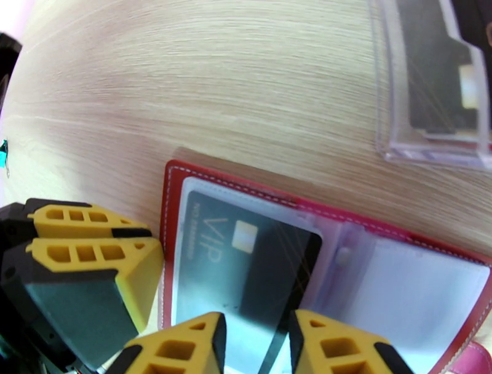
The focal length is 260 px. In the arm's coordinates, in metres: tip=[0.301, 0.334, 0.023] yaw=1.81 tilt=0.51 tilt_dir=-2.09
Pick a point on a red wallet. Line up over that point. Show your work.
Red wallet: pixel (255, 252)
Spot straight below the gripper: (267, 311)
Gap right in the picture ≈ -0.005 m
Gap up in the picture ≈ 0.026 m
Picture right, in the arm's axes = (cos(yaw), sin(yaw)) = (cos(1.81), sin(1.81)) = (-0.237, 0.972)
Picture up, in the arm's axes = (-sin(yaw), cos(yaw)) = (-0.972, -0.237)
Move = gap right × picture right + gap up × picture up = -0.005 × (-0.237, 0.972) + 0.026 × (-0.972, -0.237) = (-0.024, -0.011) m
Target = tip + move = (0.301, 0.334) + (-0.024, -0.011) = (0.277, 0.323) m
Length of the move = √((-0.024)² + (-0.011)²) = 0.026 m
Lined up already (within 0.02 m)? 0.026 ≥ 0.02, so no
